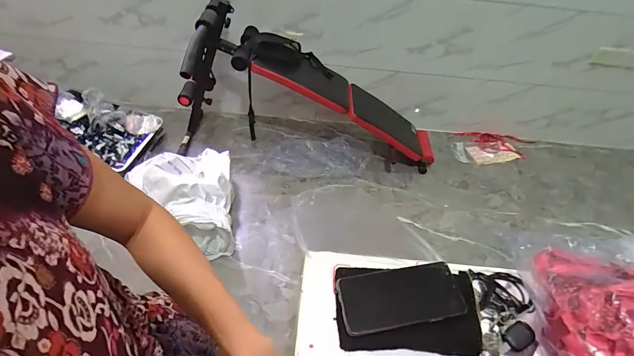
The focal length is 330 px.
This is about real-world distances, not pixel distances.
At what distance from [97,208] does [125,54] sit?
186.6 centimetres

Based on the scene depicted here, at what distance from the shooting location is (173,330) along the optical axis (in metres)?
0.430

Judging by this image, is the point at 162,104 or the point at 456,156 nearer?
the point at 456,156

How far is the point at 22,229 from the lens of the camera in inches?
7.87

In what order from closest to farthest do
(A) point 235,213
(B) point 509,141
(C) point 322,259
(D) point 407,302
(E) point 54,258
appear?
1. (E) point 54,258
2. (D) point 407,302
3. (C) point 322,259
4. (A) point 235,213
5. (B) point 509,141

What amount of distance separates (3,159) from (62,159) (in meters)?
0.055

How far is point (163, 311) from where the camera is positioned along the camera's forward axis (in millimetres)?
457

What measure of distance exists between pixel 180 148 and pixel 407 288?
1624 millimetres

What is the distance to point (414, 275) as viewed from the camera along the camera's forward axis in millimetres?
481

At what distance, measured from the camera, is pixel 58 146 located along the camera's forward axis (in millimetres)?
261

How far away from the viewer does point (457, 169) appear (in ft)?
5.753

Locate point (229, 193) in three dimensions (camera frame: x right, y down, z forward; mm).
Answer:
(-386, 68, 1484)

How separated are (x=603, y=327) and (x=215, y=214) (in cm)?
117.9

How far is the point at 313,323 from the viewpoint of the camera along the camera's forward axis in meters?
0.457

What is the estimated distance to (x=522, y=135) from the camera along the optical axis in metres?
1.929

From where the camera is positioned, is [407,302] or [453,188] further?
[453,188]

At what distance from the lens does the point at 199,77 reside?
5.362 feet

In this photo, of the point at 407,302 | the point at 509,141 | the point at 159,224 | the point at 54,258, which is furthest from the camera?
the point at 509,141

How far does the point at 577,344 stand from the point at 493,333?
0.089 meters

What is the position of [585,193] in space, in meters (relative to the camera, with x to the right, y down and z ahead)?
(1.367, 0.081, 1.700)

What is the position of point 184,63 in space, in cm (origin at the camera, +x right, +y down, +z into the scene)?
(-48.1, -41.8, 121.5)

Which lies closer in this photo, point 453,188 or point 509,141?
point 453,188

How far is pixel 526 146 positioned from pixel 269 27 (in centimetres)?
155.4
